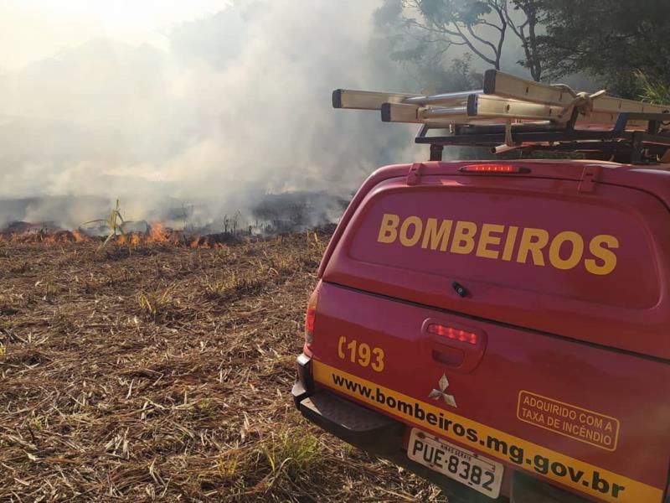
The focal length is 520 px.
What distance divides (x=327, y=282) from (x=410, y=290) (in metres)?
0.54

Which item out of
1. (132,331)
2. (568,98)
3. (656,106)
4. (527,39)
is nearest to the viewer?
(568,98)

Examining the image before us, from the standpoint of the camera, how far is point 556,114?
2432 millimetres

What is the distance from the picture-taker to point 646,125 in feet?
11.9

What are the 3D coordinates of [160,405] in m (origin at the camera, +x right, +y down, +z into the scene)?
(-1.16, 1.02, 3.43)

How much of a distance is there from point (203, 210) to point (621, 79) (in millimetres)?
12476

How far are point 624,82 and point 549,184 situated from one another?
15.6 meters

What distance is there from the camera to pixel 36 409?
3340mm

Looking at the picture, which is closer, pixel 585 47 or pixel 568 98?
pixel 568 98

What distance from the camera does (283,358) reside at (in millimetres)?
4219

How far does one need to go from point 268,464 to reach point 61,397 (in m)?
1.62

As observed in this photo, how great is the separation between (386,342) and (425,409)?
332mm

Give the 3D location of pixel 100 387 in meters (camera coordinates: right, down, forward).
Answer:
(-1.65, 0.96, 3.66)

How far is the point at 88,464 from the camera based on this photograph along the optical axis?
282 cm

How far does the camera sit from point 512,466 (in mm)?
1971

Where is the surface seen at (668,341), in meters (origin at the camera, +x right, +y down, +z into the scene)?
(1.06, 0.29, 1.65)

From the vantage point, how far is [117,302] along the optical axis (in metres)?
5.61

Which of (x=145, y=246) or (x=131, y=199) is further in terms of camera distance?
(x=131, y=199)

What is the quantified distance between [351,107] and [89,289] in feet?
14.3

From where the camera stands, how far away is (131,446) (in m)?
2.99

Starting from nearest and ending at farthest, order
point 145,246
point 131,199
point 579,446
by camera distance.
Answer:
point 579,446, point 145,246, point 131,199

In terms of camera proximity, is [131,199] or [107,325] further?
[131,199]

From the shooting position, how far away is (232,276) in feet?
20.8
